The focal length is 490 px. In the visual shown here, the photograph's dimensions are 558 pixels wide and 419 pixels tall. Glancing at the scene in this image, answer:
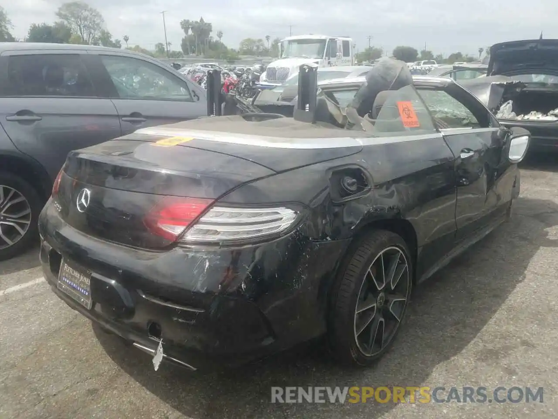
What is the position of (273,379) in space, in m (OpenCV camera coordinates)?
(-0.02, 0.85, 2.43)

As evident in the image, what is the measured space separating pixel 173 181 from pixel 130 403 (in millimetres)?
1065

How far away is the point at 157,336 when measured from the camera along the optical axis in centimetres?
198

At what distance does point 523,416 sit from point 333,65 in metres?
16.1

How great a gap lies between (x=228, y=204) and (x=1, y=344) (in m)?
1.78

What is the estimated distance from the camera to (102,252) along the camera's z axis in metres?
2.09

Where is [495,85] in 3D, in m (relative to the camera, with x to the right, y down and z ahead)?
(2.75, -1.58, 6.24)

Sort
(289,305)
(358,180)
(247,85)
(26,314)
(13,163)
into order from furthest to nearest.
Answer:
(247,85), (13,163), (26,314), (358,180), (289,305)

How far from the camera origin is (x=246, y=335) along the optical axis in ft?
6.26

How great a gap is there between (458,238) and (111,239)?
2278mm

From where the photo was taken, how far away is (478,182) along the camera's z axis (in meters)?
3.38

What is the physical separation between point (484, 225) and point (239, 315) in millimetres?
2528

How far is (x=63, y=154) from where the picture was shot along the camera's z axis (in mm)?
4031

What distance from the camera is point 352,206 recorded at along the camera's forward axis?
223 centimetres

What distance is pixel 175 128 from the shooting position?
282cm

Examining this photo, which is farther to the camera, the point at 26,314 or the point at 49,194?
the point at 49,194

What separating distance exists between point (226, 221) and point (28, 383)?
1403 millimetres

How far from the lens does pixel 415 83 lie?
3.53 meters

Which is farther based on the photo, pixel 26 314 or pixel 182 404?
pixel 26 314

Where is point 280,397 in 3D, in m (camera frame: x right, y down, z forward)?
(0.01, 0.89, 2.31)

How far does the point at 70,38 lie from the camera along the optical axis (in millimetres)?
56250

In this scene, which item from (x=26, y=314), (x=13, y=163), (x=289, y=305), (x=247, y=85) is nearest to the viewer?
(x=289, y=305)

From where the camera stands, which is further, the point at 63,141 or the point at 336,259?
the point at 63,141
